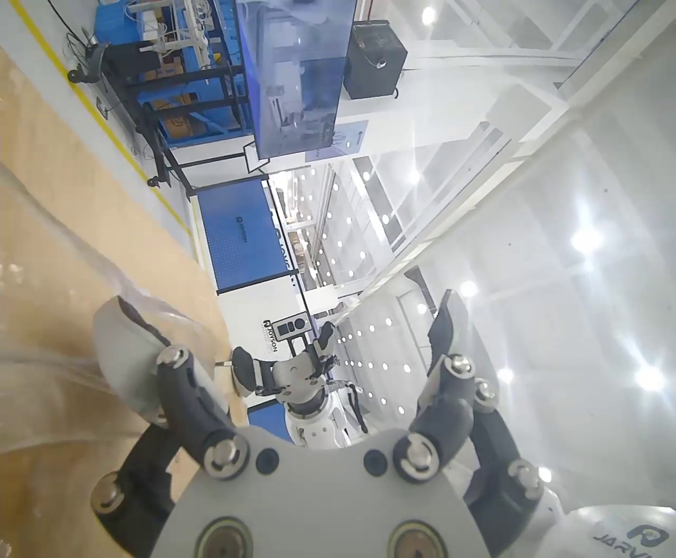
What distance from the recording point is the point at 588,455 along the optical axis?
3.162 metres

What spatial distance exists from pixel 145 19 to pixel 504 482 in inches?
128.16

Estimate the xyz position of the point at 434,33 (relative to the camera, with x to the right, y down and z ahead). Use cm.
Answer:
(168.9, -379.0, 355.3)

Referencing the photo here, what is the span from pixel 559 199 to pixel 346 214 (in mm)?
4045

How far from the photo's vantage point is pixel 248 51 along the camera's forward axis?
167.3cm

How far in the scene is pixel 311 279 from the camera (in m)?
6.617

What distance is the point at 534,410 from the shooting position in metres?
4.003

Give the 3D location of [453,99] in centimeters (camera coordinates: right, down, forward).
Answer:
(177.3, -249.2, 328.0)

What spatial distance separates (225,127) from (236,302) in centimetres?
200.1

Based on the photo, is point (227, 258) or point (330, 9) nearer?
point (330, 9)

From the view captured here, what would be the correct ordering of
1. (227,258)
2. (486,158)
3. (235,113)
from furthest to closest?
(486,158) > (227,258) > (235,113)

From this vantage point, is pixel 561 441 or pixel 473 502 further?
pixel 561 441

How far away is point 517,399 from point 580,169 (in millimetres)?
3839

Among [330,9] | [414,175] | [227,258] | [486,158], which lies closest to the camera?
[330,9]

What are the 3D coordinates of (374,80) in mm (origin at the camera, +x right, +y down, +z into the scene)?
(629, -2470, 2971)

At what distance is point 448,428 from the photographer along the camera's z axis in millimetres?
66

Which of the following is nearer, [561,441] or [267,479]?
[267,479]

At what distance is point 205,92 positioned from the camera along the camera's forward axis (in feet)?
6.889

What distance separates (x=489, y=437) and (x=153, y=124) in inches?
116.16

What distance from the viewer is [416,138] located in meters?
3.690

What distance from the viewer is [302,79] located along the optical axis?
1993 millimetres

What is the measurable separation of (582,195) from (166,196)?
5.571 metres

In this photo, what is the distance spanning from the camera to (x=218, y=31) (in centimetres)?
227.1
